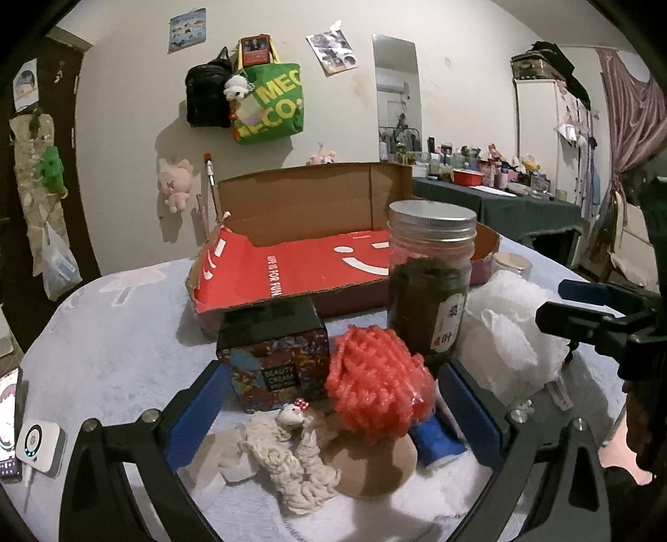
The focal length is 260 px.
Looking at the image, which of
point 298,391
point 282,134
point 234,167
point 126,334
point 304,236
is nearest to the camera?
point 298,391

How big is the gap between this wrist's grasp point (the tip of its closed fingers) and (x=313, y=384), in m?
0.049

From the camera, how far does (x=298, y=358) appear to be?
15.1cm

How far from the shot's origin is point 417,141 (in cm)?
128.2

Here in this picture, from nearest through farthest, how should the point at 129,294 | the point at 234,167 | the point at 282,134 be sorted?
1. the point at 129,294
2. the point at 282,134
3. the point at 234,167

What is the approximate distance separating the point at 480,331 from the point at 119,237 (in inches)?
63.00

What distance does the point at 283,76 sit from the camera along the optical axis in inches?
31.57

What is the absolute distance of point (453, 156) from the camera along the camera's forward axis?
47.79 inches

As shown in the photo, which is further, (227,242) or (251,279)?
(227,242)

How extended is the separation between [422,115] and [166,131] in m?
1.416

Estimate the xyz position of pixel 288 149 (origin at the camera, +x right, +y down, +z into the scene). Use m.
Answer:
(-0.229, -0.701, 1.134)

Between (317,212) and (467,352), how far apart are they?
381 millimetres

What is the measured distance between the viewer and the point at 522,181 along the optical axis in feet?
4.016

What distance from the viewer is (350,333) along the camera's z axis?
14.9cm

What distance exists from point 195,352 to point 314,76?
1371mm

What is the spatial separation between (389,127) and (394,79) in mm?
323

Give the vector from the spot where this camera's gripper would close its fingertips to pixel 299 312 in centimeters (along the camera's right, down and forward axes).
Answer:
(-2.2, -2.0, 3.1)

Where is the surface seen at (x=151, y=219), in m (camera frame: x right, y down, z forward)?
(-0.968, -0.371, 1.066)

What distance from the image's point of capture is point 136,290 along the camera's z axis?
0.334 m

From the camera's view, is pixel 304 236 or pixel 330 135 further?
pixel 330 135

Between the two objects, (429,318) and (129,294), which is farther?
(129,294)

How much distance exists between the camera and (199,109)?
784 millimetres

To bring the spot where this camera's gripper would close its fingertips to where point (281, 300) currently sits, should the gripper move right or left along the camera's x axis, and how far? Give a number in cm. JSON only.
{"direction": "left", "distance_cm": 3.6}

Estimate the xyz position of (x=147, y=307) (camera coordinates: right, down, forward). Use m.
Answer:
(-0.260, 0.026, 0.287)

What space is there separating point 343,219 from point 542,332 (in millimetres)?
411

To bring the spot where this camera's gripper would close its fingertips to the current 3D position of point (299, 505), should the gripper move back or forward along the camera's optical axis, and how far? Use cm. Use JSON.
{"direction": "back", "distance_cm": 3.8}

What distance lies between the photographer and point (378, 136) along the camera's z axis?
1.219m
